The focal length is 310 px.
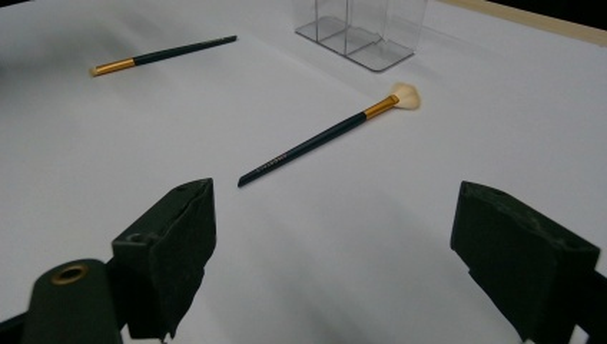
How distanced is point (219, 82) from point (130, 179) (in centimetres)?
12.5

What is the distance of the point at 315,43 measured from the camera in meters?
0.33

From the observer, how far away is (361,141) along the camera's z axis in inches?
8.97

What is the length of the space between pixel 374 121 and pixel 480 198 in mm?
165

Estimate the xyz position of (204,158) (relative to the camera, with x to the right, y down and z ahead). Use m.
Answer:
(-0.072, -0.010, 0.227)

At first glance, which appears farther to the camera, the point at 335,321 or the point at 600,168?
the point at 600,168

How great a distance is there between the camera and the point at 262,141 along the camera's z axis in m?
0.23

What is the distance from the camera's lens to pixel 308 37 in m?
0.34

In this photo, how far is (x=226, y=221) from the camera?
0.621 ft

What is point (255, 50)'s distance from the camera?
329mm

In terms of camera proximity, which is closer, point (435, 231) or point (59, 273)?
point (59, 273)

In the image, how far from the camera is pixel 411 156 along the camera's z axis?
0.21 m

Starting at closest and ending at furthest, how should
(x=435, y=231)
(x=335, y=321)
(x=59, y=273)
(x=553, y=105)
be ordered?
(x=59, y=273) → (x=335, y=321) → (x=435, y=231) → (x=553, y=105)

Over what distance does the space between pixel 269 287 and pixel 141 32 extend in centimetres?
36.6

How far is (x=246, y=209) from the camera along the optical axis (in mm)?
194

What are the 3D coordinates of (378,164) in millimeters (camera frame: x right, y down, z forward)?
(51, -5, 212)

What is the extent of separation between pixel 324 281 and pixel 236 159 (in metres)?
0.11

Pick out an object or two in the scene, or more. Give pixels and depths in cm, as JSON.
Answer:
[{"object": "fan-tipped brush", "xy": [325, 136], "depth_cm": 22.7}]
